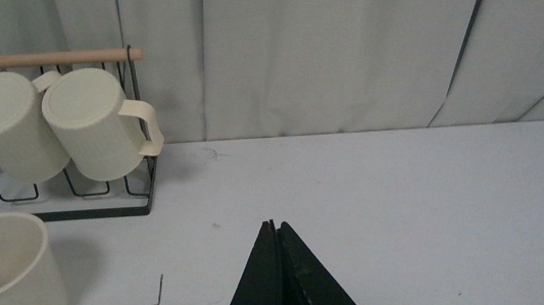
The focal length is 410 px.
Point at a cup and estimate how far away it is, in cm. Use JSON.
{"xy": [90, 115], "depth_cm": 37.4}
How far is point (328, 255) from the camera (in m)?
0.430
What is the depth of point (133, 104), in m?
0.392
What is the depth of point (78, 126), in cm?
36.9
